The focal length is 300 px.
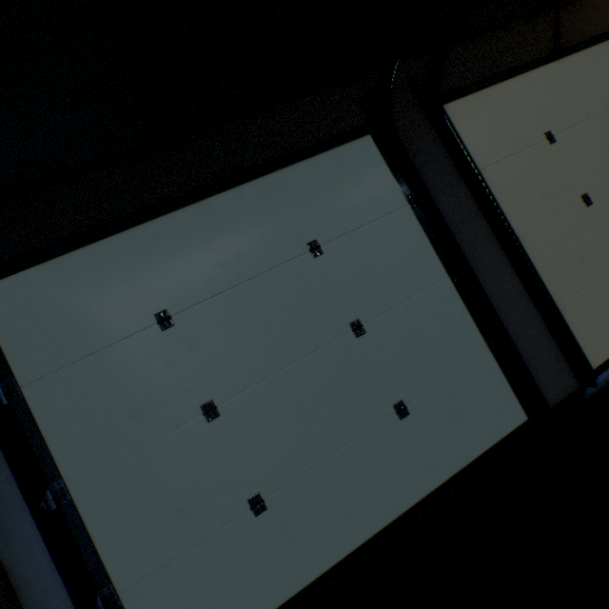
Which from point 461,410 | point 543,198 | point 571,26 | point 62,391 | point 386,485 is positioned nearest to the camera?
point 62,391

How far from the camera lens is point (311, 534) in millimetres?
1540

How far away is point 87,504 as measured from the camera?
1.39 m

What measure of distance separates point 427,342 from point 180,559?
167 cm

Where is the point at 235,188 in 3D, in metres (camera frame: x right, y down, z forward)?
(-0.39, -0.66, 1.73)

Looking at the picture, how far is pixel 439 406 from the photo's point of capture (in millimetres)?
1758

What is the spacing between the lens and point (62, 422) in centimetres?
142

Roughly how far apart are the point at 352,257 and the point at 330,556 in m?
1.58

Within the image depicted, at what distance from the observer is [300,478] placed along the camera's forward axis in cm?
157

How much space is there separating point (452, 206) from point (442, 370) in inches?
41.8

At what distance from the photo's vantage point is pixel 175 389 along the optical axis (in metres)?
1.53

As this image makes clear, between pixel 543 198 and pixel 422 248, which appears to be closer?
pixel 422 248

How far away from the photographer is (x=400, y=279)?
183 centimetres

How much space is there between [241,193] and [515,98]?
2118mm

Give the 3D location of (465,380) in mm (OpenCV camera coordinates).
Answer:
(959, 450, 1811)

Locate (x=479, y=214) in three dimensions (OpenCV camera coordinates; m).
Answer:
(1.16, -0.60, 2.03)

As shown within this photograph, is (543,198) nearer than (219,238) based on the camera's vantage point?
No

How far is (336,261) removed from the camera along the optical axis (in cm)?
178

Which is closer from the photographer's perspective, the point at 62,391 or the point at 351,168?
the point at 62,391

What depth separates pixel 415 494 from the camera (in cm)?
166

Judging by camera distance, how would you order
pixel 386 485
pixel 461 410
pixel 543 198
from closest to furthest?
pixel 386 485
pixel 461 410
pixel 543 198

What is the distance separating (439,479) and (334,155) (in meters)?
1.98

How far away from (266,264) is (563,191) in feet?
7.12
